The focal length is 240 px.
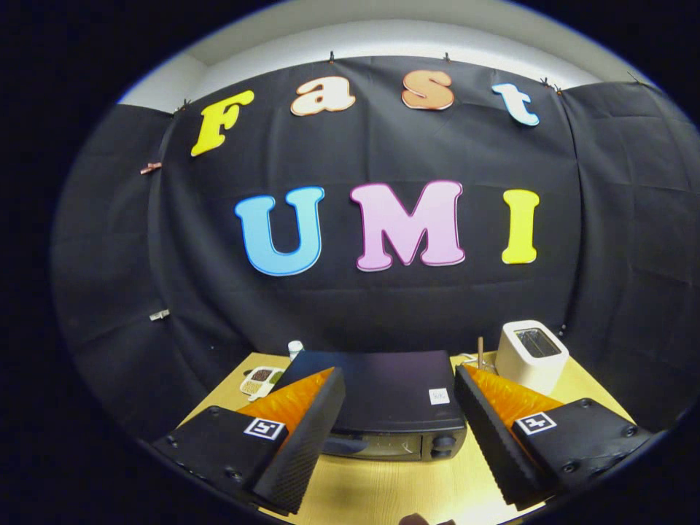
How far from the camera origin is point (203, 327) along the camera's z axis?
2.752 feet

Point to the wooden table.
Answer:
[394,485]

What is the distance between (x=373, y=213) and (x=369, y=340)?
516 millimetres

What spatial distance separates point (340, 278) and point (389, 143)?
1.790ft

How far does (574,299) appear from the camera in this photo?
2.174 ft

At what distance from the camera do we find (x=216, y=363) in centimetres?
85.4

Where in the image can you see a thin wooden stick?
(480, 353)

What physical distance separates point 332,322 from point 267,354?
33.4cm

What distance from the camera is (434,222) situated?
0.726 meters

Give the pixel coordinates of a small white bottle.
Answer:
(295, 348)

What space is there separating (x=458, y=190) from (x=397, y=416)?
2.413 feet

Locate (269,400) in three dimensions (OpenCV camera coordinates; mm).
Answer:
(-47, 79, 99)

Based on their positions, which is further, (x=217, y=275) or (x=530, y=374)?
(x=217, y=275)

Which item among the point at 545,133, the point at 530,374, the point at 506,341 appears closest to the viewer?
the point at 530,374

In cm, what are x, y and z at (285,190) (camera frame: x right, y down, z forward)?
(-23.0, -27.9, 77.0)

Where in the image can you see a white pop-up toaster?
[531, 355]

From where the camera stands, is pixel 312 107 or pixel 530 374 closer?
pixel 530 374

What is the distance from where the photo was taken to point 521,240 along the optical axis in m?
0.684

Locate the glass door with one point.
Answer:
[375,445]

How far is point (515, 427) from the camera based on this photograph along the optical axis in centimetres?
5.0

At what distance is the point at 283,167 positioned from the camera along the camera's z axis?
755 millimetres

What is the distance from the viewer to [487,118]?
60.9 cm

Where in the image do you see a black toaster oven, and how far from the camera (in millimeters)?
(383, 397), 314 millimeters
